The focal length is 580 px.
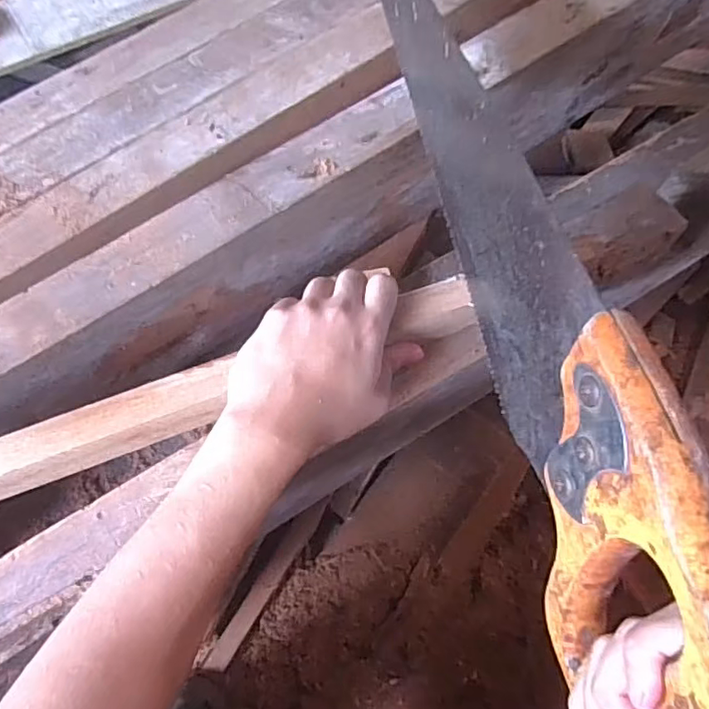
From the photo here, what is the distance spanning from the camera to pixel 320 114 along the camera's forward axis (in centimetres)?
48.9

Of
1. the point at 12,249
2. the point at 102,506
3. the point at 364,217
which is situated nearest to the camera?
the point at 102,506

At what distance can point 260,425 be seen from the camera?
300 mm

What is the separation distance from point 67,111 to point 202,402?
304mm

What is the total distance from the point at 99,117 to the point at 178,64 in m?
0.087

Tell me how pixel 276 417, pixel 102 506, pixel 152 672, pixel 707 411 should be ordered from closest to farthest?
pixel 152 672 < pixel 276 417 < pixel 102 506 < pixel 707 411

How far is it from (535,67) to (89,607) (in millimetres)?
538

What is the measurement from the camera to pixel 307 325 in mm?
330

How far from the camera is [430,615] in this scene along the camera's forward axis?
690 mm

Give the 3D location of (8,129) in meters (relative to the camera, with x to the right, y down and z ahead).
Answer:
(-0.285, -0.184, 0.462)

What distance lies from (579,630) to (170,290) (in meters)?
0.333

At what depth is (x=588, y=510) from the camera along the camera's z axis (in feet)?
0.812

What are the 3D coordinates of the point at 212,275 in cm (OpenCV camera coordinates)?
(-11.2, -6.0, 44.6)

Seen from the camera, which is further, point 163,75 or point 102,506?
point 163,75

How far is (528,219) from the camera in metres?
0.289

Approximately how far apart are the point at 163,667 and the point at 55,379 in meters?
0.248

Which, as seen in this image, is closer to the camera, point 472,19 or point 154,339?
point 154,339

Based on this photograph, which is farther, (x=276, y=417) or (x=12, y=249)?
(x=12, y=249)

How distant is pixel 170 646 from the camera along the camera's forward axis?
249 millimetres

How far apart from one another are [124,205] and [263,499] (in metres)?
0.270

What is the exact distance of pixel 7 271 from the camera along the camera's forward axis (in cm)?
39.9

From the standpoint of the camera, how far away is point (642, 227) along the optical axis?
451 mm

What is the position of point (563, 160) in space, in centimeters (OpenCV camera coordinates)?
(32.2, -30.3, 99.1)
